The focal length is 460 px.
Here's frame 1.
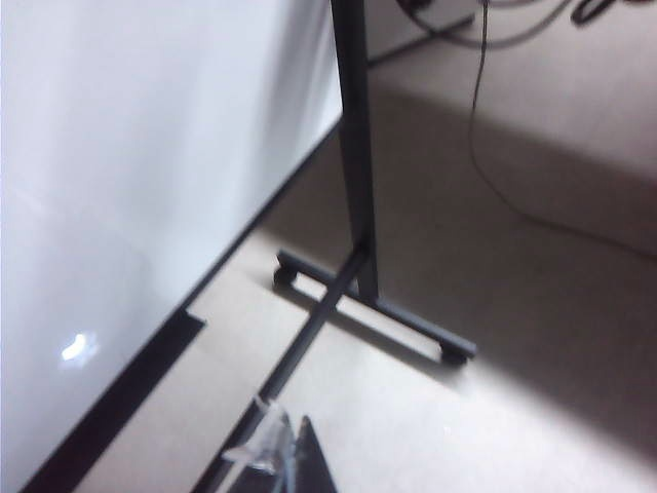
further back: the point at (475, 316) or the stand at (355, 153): The point at (475, 316)
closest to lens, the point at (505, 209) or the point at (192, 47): The point at (192, 47)
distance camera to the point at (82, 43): 269 mm
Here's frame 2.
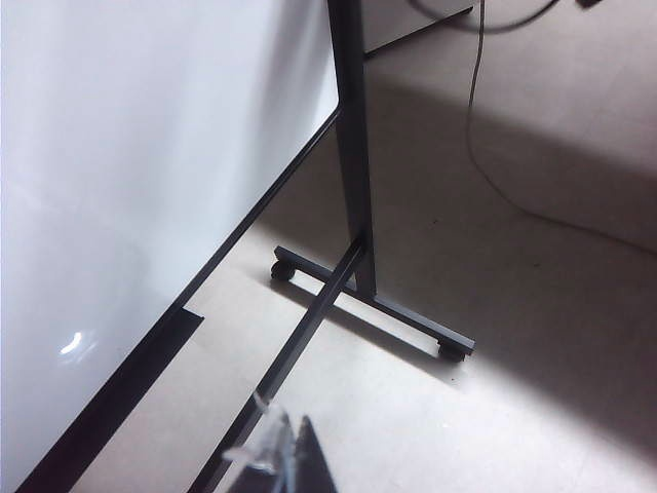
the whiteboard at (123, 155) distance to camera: 330 mm
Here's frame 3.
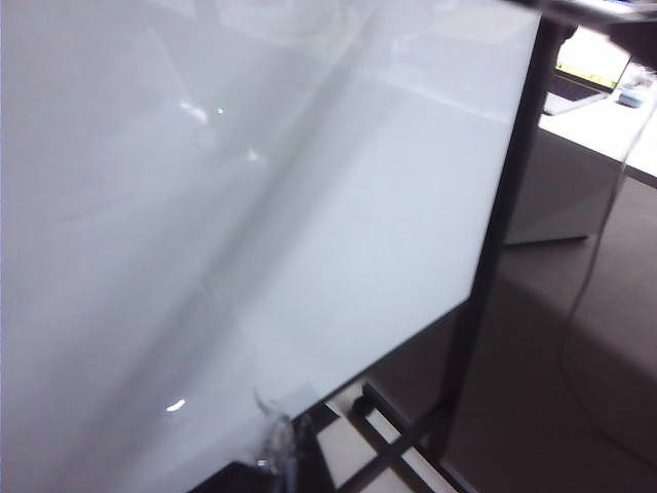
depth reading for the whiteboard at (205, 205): 362 mm
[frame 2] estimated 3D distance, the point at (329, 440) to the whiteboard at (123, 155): 864 mm
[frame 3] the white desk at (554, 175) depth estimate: 1739 mm
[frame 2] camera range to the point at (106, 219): 340 mm
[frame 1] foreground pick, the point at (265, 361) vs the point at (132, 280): The point at (132, 280)
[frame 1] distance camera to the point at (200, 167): 400 mm
